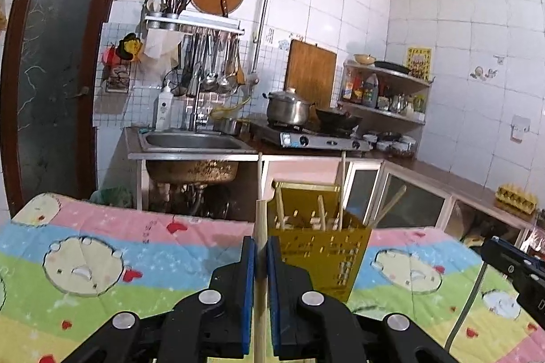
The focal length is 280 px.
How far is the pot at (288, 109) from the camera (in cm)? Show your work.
Actual size ≈ 26.3 cm
Edges: (266, 112), (313, 103)
Size in the image = sqrt((313 - 266)^2 + (112 - 103)^2) = 48 px
Distance = focal length * actual size / size in the image = 280 * 26.3 / 48 = 153.4 cm
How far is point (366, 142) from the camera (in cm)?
169.0
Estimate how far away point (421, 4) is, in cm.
177.6
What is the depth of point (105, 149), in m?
1.40
